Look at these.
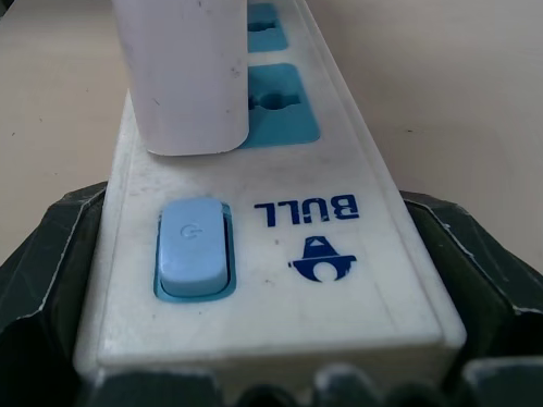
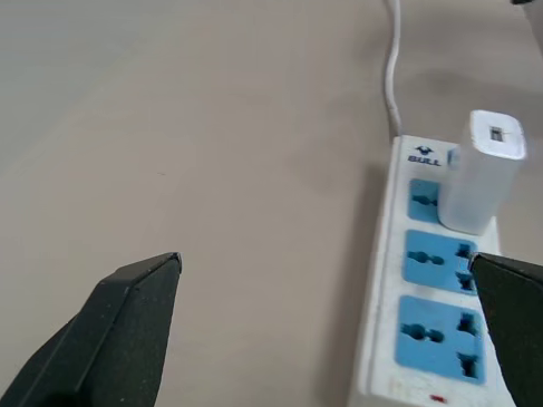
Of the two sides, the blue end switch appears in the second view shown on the right.
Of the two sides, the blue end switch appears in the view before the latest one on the left.
